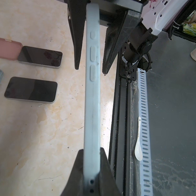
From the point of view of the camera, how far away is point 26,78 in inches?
13.25

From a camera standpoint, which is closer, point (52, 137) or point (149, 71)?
point (52, 137)

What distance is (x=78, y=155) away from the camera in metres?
0.082

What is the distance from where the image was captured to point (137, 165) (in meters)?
0.336

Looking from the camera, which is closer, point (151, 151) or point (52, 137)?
point (52, 137)

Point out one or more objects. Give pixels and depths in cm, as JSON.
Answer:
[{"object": "pale blue phone case", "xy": [92, 101], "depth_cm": 7.3}, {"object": "white spoon", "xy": [139, 144], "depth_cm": 35.3}]

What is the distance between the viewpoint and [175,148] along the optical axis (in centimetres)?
38.9

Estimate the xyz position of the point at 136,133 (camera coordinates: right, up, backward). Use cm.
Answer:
(12.2, -10.5, -37.1)

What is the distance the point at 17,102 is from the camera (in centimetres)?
30.9

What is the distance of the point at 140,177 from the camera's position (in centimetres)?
32.6

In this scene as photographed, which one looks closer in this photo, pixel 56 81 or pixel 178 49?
pixel 56 81

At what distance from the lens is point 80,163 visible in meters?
0.074

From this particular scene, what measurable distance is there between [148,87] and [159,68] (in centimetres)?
13.6

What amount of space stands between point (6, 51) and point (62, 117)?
0.298m

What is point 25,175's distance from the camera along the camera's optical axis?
0.846ft

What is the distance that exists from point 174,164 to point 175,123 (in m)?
0.132

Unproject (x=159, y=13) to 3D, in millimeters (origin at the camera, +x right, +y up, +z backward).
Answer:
(169, 218, -308)

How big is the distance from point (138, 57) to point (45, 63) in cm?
34.9
